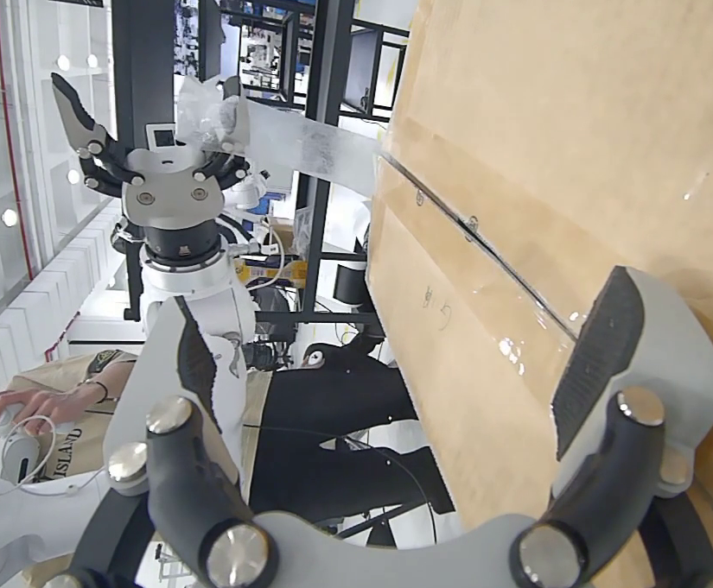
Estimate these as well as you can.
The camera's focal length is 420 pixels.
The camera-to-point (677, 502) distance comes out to 2.8 inches.
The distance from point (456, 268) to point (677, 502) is 5.3 inches.
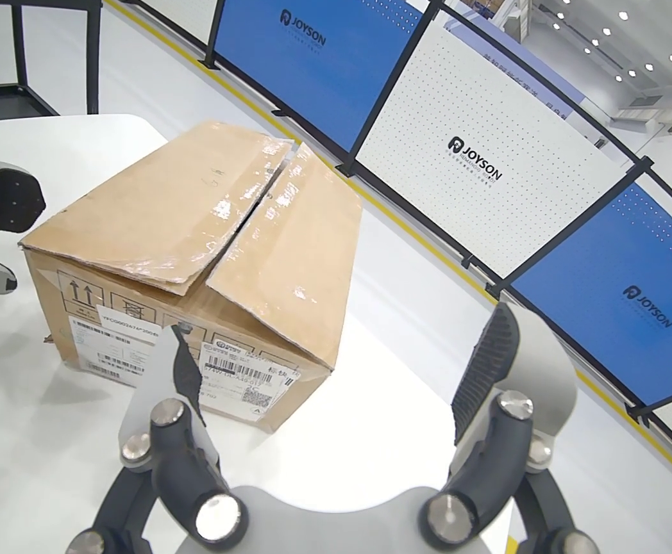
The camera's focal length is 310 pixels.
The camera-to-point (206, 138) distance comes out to 14.6 inches.
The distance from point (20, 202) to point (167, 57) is 110.9 inches.
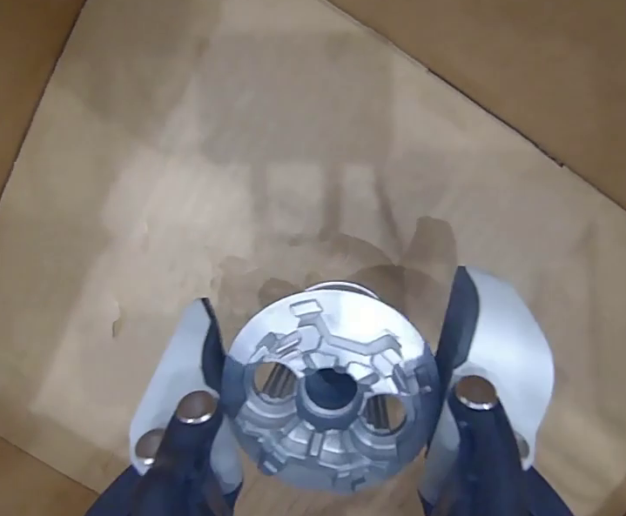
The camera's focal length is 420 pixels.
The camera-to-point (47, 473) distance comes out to 7.1 inches.
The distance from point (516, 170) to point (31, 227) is 7.5 inches.
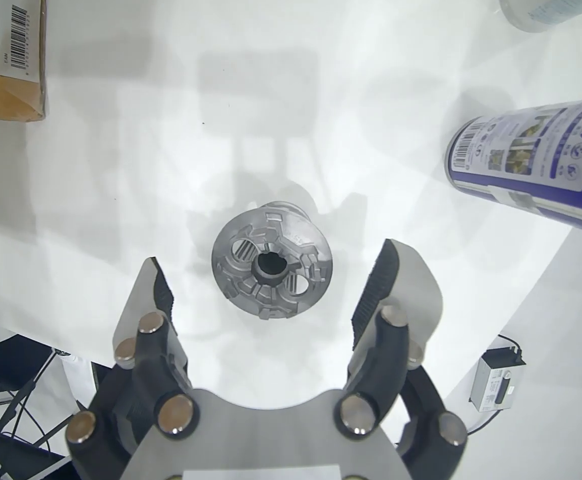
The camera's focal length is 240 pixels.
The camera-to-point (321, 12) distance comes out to 4.7 inches.
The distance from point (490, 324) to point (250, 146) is 8.2 inches.
